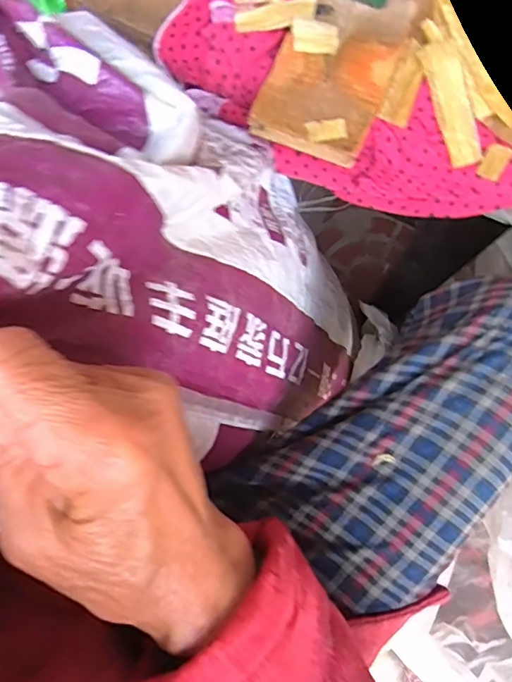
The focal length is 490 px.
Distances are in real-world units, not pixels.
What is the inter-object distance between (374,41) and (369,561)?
1.159 feet

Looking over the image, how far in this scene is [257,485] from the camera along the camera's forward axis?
1.131ft

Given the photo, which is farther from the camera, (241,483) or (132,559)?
(241,483)

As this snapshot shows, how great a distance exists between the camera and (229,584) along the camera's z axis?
181mm

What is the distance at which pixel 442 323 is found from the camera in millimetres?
343

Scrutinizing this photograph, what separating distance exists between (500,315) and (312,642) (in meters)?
0.226

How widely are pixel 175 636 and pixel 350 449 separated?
0.183 meters

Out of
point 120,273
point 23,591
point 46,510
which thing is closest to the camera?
point 46,510

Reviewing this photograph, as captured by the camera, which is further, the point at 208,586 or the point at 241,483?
the point at 241,483

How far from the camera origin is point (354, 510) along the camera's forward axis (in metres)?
0.316

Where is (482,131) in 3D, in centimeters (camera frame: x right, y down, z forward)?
(16.0, -14.8, 34.8)

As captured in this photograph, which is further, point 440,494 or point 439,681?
point 439,681

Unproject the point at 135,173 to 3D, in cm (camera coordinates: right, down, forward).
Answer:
(-4.7, -6.6, 19.4)

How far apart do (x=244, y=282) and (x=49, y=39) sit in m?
0.169

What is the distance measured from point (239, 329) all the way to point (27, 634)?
0.194m

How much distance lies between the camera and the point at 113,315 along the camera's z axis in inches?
9.23

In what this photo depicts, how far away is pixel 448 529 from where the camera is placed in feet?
1.010

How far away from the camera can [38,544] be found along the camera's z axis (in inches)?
5.61

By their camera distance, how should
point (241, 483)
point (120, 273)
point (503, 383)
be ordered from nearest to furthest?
point (120, 273) < point (503, 383) < point (241, 483)

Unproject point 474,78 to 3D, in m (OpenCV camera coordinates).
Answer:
(0.155, -0.186, 0.349)

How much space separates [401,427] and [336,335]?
22.1cm

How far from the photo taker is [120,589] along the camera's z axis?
154 mm

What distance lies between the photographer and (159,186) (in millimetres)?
207
